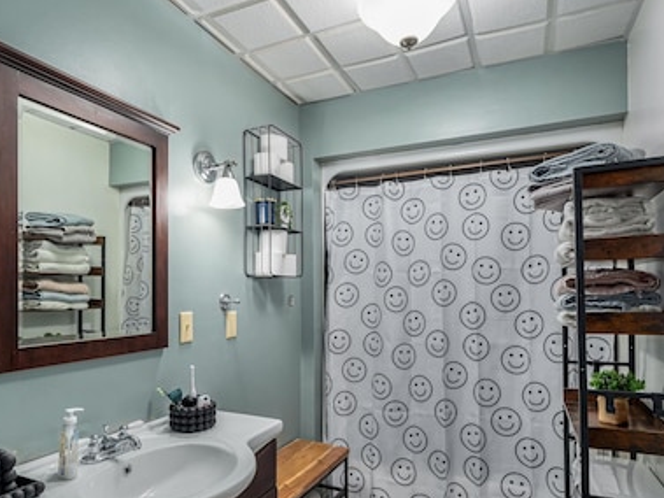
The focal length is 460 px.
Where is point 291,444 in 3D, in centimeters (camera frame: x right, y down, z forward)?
(-22, 107, 242)

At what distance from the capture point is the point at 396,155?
2668 mm

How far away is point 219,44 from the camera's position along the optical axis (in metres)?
2.10

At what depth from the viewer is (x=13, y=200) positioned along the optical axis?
3.88 ft

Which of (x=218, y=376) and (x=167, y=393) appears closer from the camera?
(x=167, y=393)

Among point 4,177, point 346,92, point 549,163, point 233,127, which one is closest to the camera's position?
point 4,177

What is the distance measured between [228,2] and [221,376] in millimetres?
1512

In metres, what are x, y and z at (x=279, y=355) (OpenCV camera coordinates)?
(-0.29, 0.58, 2.44)

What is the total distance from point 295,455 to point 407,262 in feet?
3.84

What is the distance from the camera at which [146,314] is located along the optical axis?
160cm

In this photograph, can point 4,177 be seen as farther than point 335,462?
No

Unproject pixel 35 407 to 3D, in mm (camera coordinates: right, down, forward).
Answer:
(-828, 444, 1207)

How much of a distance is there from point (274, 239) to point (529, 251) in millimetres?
1247

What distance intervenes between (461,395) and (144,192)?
1.78 metres

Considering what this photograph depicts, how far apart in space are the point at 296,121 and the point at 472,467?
2.13m

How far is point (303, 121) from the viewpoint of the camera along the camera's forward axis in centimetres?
280

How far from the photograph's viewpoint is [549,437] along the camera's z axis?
2164 mm

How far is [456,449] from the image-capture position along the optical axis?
7.60 ft

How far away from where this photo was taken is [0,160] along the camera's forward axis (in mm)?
1165

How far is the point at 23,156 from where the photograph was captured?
1.23 m

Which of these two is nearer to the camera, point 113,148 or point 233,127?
point 113,148

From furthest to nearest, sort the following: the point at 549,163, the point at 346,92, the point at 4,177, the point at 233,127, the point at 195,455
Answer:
the point at 346,92, the point at 233,127, the point at 549,163, the point at 195,455, the point at 4,177

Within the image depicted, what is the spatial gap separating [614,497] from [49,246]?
1852mm
